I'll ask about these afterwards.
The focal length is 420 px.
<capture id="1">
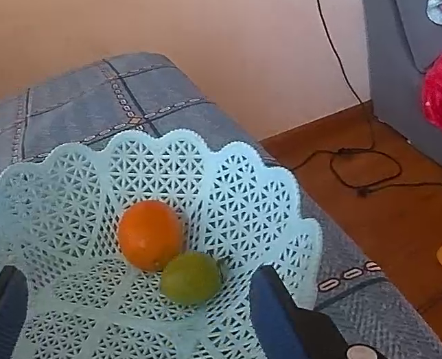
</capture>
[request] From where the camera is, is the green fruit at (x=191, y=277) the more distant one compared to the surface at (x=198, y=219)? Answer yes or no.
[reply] no
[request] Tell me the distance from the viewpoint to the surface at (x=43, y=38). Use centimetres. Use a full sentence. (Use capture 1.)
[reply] Seen from the camera, the surface at (x=43, y=38) lies at a depth of 111.1 centimetres.
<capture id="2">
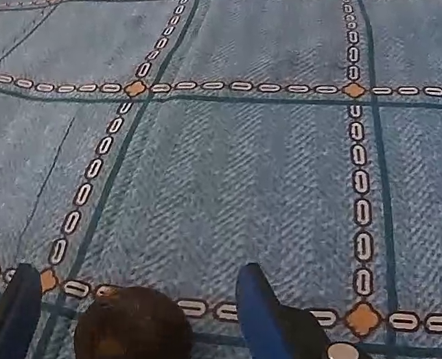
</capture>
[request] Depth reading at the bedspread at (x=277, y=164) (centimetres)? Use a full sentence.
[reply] From the viewpoint of this photo, the bedspread at (x=277, y=164) is 19.4 centimetres away.
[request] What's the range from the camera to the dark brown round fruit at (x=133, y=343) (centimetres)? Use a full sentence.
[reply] From the lens, the dark brown round fruit at (x=133, y=343) is about 11.7 centimetres away.
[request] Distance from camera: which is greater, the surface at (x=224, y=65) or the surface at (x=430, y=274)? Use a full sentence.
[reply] Comparing the surface at (x=224, y=65) with the surface at (x=430, y=274), the object at greater depth is the surface at (x=224, y=65).
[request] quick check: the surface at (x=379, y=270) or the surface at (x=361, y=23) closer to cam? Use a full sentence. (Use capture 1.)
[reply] Of the surface at (x=379, y=270) and the surface at (x=361, y=23), the lower depth value goes to the surface at (x=379, y=270).
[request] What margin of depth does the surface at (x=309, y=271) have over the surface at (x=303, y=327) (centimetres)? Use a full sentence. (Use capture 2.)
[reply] With the surface at (x=303, y=327) set to zero depth, the surface at (x=309, y=271) sits at 6.4 centimetres.
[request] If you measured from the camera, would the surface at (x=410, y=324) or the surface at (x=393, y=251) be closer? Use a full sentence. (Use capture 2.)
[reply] Between the surface at (x=393, y=251) and the surface at (x=410, y=324), the nearer to the camera turns out to be the surface at (x=410, y=324).
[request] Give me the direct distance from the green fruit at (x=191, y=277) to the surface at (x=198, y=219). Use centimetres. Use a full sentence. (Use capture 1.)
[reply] A straight line from the green fruit at (x=191, y=277) to the surface at (x=198, y=219) would be 5.3 centimetres long.
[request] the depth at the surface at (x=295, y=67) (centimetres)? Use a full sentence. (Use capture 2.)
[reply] Along the camera's viewing axis, the surface at (x=295, y=67) is 23.7 centimetres out.
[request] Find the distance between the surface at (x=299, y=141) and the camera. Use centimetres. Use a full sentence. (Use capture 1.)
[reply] The estimated depth of the surface at (x=299, y=141) from the camera is 159.4 centimetres.
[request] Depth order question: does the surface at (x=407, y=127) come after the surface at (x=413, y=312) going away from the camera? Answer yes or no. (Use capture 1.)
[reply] yes
